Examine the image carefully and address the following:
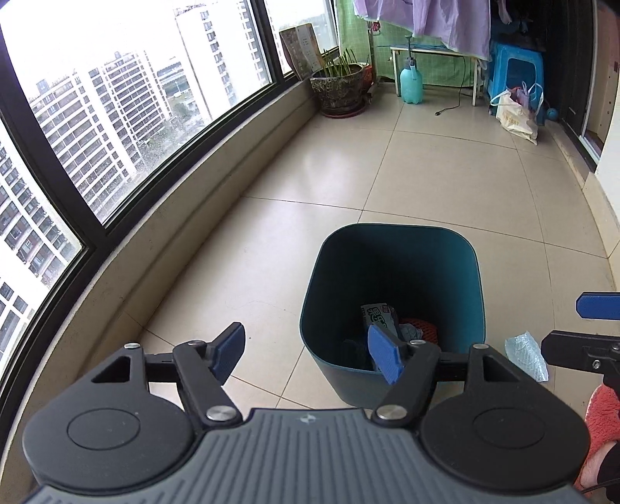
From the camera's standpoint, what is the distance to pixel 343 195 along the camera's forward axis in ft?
3.076

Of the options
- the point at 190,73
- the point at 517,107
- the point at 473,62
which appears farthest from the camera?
the point at 473,62

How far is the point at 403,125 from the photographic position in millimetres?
1226

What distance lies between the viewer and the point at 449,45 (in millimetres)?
1022

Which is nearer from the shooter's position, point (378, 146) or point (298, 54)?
point (378, 146)

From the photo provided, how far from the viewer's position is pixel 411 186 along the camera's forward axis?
35.93 inches

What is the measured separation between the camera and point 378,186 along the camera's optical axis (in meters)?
0.939

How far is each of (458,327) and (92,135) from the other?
93.3 centimetres

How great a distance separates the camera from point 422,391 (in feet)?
0.224

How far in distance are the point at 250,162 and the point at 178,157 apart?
1.078 feet

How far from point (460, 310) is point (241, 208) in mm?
797

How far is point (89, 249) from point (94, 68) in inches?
19.56

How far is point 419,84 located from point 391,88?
0.304 m

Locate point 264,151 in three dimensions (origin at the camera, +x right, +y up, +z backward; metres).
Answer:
(-0.185, 0.452, -1.142)

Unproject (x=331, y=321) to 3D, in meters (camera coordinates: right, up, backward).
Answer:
(0.034, -0.093, -0.433)

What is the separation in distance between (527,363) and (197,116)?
121.6 cm

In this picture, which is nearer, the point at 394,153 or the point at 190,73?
the point at 190,73

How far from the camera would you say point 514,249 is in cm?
66.7

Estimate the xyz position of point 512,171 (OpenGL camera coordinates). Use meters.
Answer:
(0.783, 0.342, -0.887)

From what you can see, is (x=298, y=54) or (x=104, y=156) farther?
(x=298, y=54)

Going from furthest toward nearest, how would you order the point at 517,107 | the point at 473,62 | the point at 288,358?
the point at 473,62 → the point at 517,107 → the point at 288,358

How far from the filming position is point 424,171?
95.5 centimetres

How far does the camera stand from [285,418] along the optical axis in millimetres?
60
